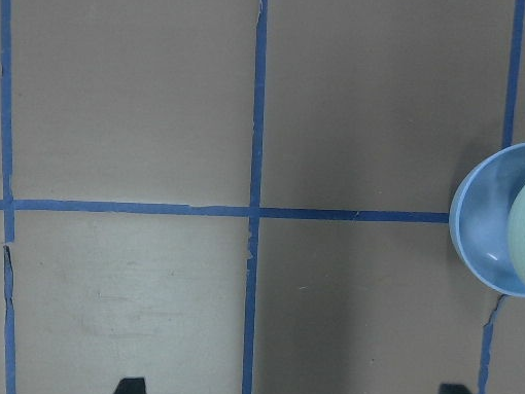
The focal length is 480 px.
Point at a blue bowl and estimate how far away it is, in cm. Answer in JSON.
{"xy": [484, 199], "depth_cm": 45.8}
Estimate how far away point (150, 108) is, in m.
0.458
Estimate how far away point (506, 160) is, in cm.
43.3
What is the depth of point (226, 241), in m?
0.472
